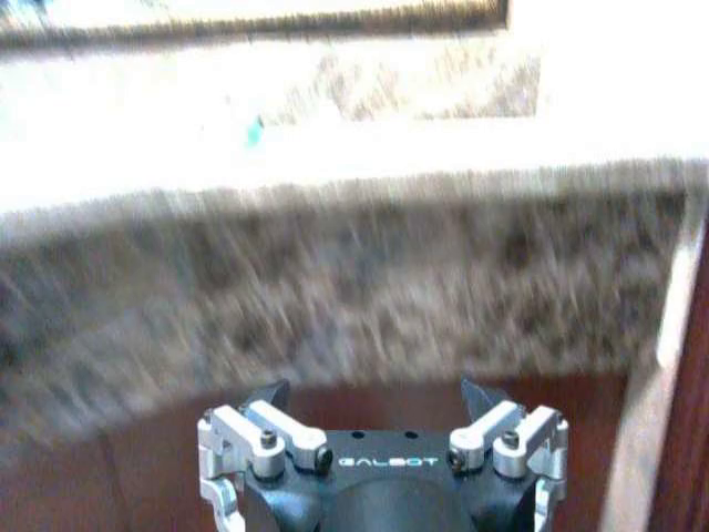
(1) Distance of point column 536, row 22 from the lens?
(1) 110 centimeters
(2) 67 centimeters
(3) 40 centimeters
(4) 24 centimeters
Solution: (2)
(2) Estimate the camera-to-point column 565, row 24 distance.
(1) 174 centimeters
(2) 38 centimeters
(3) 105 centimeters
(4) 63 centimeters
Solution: (4)
